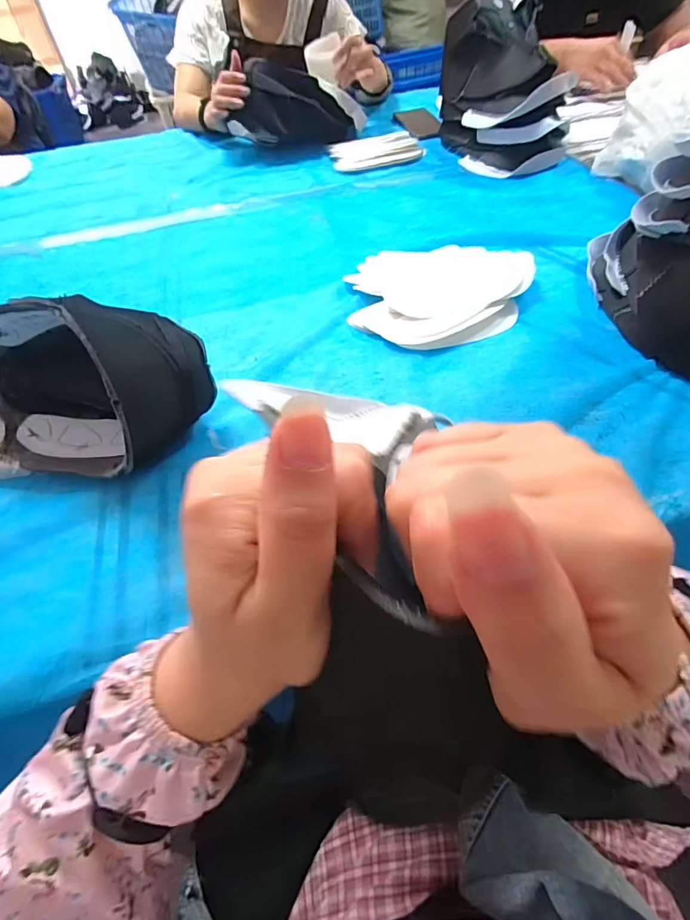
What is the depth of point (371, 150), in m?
0.844
